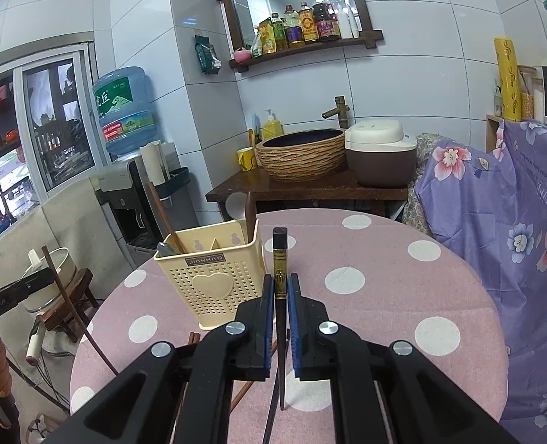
the spot at [396, 172] depth from viewpoint (inches) = 25.1
the spot at [149, 50]/the spot at [261, 404] farther from lens = spot at [149, 50]
viewer distance to the spot at [166, 140] (inches) = 40.3
distance from camera to the spot at [89, 279] (inches) = 22.7
estimated 3D distance, the spot at [149, 50] to the spot at [89, 279] (inches) = 39.4
the spot at [463, 286] camera range (inches) = 11.8
the spot at [163, 101] camera distance (inches) = 36.0
